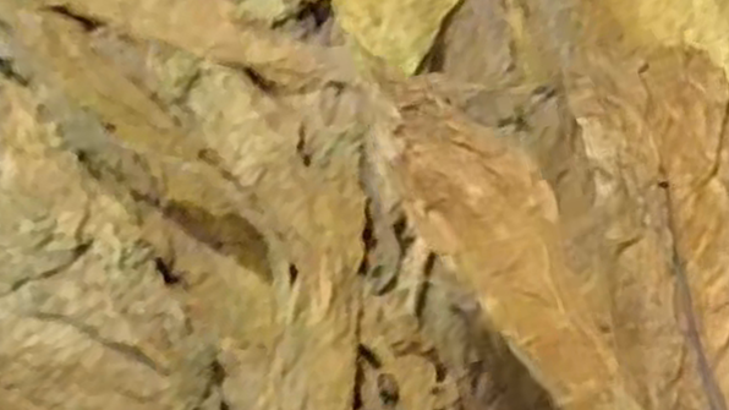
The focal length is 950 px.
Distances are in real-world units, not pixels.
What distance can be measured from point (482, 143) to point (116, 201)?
1.146 feet

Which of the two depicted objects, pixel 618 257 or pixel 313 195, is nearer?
pixel 618 257

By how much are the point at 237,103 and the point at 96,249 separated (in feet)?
0.487

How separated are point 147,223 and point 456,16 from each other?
0.273 metres

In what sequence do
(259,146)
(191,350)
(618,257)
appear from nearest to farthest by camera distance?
(618,257) < (191,350) < (259,146)

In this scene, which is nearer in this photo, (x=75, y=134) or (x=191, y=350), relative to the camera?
(x=191, y=350)

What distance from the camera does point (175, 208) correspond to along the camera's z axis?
28.61 inches

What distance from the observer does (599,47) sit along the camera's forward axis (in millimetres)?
692

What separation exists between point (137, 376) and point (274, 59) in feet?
0.845

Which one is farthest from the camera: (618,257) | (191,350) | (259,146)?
(259,146)

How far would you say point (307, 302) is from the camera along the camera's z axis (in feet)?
2.153

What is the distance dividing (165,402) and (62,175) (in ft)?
0.595

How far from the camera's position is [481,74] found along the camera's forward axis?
27.92 inches

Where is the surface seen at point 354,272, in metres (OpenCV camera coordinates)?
(-0.005, 0.046, 0.662)

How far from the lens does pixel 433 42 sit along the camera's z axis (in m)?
0.720

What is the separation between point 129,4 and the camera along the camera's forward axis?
80.1cm

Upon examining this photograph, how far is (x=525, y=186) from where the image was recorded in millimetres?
426

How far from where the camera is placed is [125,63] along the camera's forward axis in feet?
2.565

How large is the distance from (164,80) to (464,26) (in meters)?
0.230

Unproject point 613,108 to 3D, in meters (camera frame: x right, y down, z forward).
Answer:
(0.121, -0.048, 0.455)

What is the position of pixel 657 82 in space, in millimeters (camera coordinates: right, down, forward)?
(148, -63, 469)

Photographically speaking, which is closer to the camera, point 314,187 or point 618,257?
point 618,257

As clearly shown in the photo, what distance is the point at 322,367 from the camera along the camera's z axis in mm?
644
